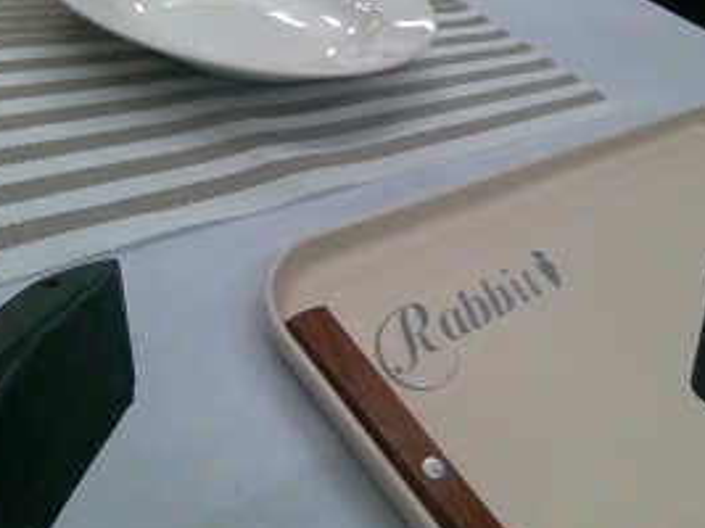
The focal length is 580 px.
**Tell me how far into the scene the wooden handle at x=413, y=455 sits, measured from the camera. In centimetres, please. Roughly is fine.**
15

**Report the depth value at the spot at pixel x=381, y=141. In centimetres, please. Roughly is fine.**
29

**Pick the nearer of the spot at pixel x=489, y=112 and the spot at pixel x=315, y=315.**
spot at pixel x=315, y=315

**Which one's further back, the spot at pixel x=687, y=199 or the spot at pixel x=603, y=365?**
spot at pixel x=687, y=199

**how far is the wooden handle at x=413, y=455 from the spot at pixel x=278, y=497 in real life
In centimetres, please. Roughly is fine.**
4

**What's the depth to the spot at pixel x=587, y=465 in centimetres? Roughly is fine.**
18

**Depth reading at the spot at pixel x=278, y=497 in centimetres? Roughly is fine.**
15

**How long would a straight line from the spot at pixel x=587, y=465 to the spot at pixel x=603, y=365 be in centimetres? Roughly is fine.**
5

